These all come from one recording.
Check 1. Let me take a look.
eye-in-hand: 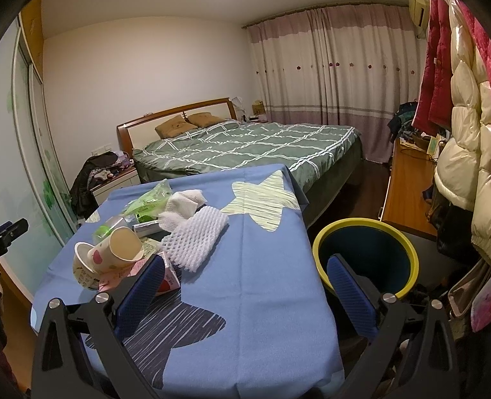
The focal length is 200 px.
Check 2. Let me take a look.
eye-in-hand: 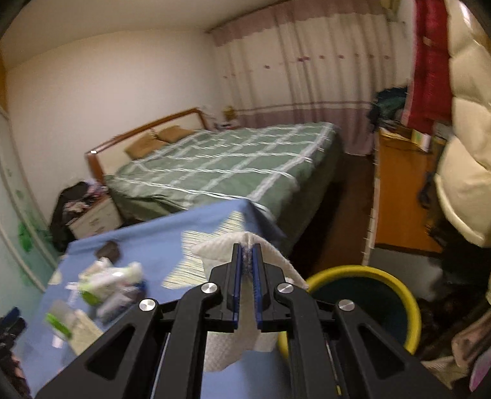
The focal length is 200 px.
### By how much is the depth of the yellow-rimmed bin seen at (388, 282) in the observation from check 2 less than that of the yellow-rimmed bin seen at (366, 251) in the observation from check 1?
14.6 cm.

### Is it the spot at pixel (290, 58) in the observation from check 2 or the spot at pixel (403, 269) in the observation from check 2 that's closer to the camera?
The spot at pixel (403, 269) in the observation from check 2.

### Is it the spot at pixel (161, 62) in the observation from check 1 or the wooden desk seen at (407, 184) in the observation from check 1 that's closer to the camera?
The wooden desk seen at (407, 184) in the observation from check 1.

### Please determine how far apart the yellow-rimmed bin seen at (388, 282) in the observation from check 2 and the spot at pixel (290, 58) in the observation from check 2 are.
300.8 cm.

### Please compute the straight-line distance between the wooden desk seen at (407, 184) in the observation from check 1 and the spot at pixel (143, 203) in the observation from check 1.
109.1 cm.

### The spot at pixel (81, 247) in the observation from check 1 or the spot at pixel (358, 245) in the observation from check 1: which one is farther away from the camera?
The spot at pixel (358, 245) in the observation from check 1.

